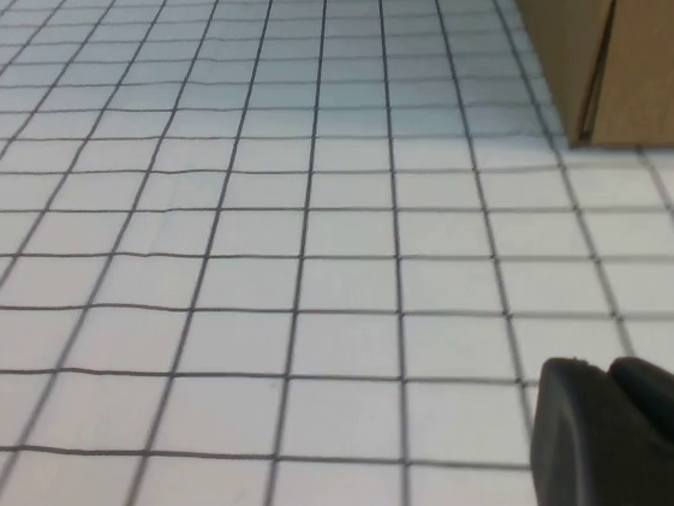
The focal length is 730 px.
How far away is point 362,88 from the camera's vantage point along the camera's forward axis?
0.48 metres

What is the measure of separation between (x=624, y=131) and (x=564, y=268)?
0.11m

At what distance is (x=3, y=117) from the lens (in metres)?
0.46

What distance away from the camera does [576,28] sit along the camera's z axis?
0.41 metres

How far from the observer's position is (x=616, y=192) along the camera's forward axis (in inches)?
15.04

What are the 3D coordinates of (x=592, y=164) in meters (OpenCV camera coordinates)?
(0.139, -0.048, 0.403)

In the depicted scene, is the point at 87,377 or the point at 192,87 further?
the point at 192,87

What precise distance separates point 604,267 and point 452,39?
0.852 ft

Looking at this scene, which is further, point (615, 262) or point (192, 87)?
point (192, 87)

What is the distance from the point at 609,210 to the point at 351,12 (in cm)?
30.2

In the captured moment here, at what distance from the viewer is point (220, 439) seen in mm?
269

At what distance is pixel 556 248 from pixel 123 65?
1.100 ft

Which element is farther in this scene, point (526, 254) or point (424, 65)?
point (424, 65)

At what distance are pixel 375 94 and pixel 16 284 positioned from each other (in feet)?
0.82

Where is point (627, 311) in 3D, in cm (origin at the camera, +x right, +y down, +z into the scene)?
(12.4, 2.5, 31.8)

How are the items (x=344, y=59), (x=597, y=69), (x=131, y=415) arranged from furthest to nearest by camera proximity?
(x=344, y=59)
(x=597, y=69)
(x=131, y=415)

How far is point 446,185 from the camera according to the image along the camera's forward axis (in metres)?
0.39

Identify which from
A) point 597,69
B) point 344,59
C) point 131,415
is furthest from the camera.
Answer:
point 344,59

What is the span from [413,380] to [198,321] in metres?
0.10

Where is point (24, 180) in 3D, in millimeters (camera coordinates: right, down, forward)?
(-173, -40, 405)

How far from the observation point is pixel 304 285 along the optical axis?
334 mm

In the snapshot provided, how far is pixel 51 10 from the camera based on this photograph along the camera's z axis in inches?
24.02

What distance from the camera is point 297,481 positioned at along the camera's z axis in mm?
256
